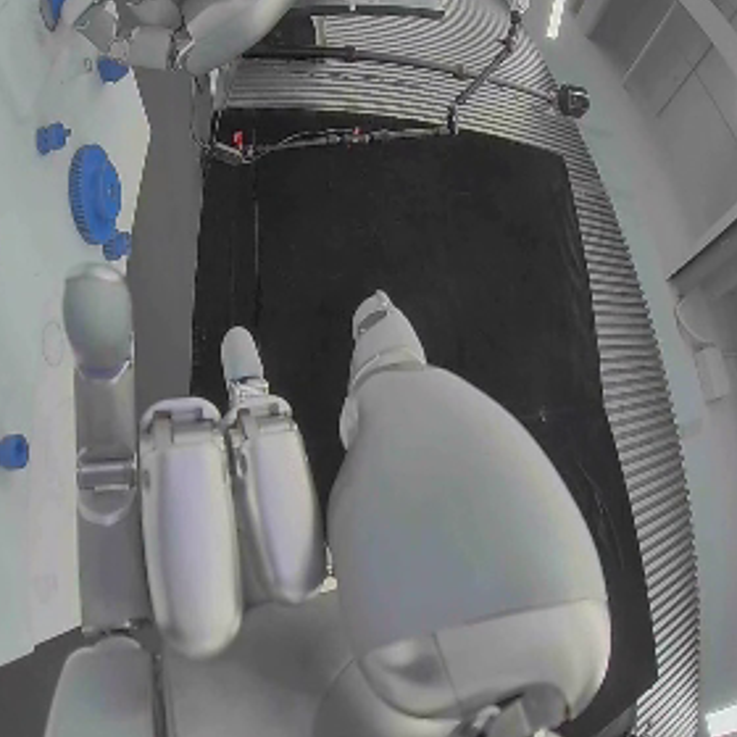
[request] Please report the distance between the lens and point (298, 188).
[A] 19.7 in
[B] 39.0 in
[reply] B
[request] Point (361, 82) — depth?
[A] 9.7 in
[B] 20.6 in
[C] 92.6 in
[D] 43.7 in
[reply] D
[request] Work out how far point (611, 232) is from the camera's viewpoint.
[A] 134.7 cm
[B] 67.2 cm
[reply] A
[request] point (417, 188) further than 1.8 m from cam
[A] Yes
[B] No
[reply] B
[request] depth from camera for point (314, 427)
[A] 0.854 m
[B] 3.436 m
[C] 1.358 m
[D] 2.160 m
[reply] A
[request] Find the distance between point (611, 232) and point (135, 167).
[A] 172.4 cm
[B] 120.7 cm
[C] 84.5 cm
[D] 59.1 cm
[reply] A
